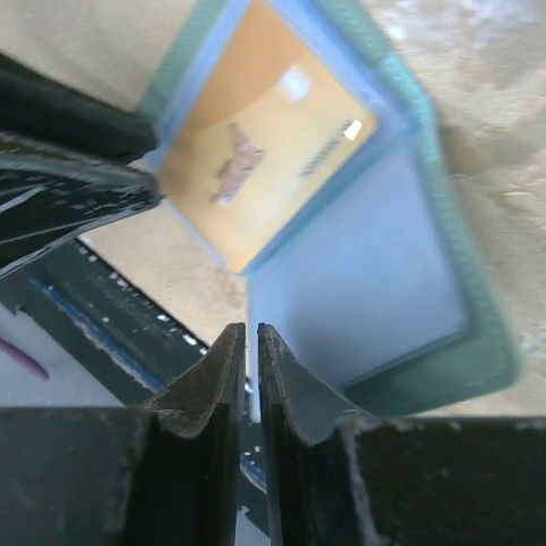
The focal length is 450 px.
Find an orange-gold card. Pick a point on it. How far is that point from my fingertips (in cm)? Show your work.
Where the fingertips would meet: at (249, 333), depth ~ 14.9 cm
Orange-gold card: at (271, 127), depth ~ 14.6 cm
Ahead = object depth - fingertip depth = 14.6 - 14.9 = -0.3 cm
Right of the fingertips ~ 0.7 cm
Down from the fingertips ~ -6.8 cm
Straight-line distance = sqrt(ahead**2 + right**2 + down**2) = sqrt((-0.3)**2 + 0.7**2 + (-6.8)**2) = 6.8 cm
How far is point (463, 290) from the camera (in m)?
0.100
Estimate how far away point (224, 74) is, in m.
0.149
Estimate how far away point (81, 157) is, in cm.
13.2
